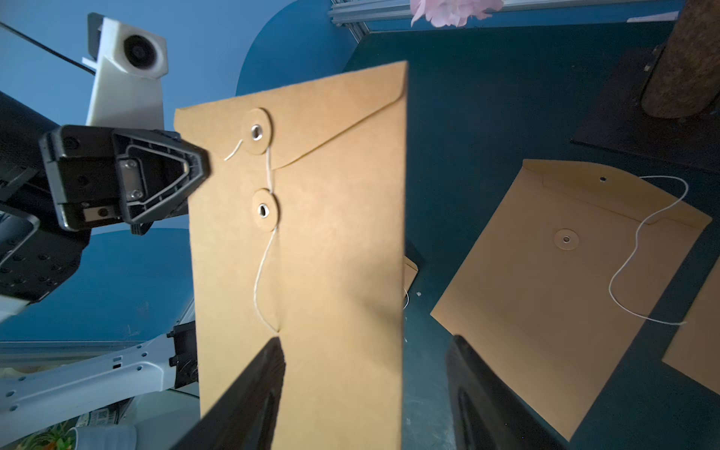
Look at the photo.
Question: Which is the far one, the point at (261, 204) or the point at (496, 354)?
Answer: point at (496, 354)

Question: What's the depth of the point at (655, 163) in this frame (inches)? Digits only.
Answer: 11.3

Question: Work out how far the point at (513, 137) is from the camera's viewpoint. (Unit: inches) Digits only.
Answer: 15.2

